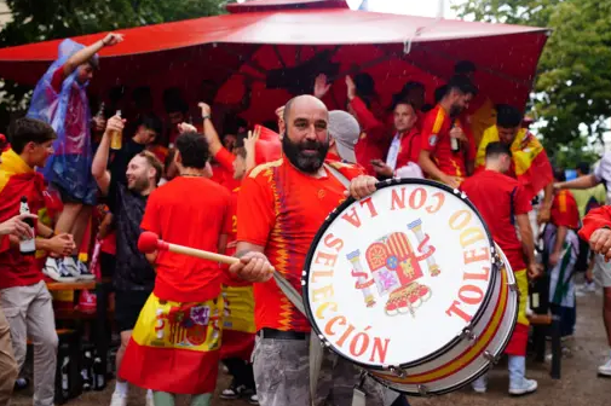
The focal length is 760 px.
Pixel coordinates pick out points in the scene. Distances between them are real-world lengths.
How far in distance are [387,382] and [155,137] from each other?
509 cm

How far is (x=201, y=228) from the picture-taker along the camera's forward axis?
5236 millimetres

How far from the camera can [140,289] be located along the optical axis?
235 inches

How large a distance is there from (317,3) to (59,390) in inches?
172

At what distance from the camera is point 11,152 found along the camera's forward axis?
16.8 ft

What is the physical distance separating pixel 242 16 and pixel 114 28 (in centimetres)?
570

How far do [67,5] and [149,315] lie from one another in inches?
284

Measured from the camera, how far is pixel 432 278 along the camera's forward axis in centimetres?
302

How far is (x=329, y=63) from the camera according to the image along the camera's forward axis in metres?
7.67

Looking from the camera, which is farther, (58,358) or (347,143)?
(58,358)

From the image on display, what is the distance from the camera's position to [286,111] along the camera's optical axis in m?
3.63

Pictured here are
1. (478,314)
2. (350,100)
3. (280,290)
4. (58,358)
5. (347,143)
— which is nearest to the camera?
(478,314)

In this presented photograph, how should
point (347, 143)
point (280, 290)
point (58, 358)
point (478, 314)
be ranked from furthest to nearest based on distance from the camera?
point (58, 358), point (347, 143), point (280, 290), point (478, 314)

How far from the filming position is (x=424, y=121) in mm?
7084

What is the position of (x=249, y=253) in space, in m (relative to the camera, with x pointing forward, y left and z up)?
(3.17, 0.23, -0.21)

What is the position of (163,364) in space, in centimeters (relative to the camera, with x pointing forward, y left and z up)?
(521, 97, -110)

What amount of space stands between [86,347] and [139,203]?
1.44m

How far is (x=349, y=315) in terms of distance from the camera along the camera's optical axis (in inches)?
122

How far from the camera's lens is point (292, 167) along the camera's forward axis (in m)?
3.57

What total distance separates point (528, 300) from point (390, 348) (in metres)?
5.49

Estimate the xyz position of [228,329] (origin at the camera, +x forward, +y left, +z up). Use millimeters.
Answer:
(6311, 642, -1048)

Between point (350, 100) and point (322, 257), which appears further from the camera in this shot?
point (350, 100)

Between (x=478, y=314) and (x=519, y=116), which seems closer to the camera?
(x=478, y=314)
